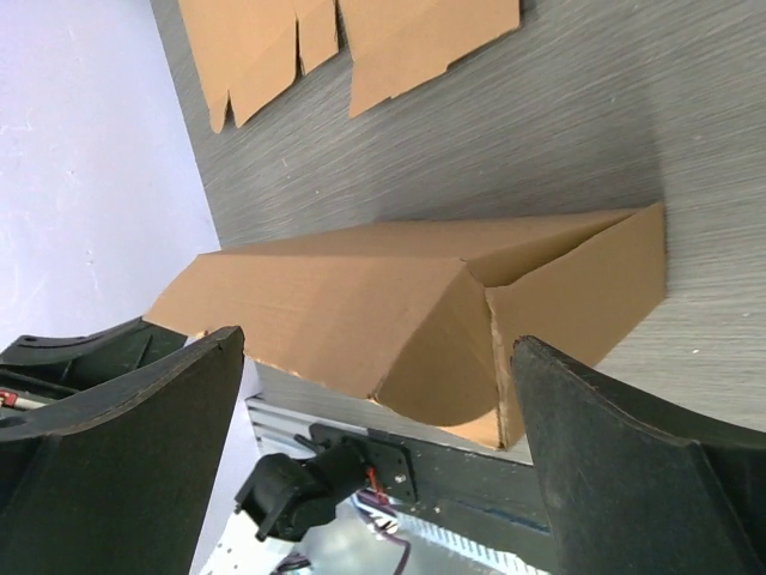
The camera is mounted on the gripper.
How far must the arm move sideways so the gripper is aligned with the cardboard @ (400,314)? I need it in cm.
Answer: Right 0.8 centimeters.
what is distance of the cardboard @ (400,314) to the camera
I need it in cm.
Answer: 16.3 centimeters.
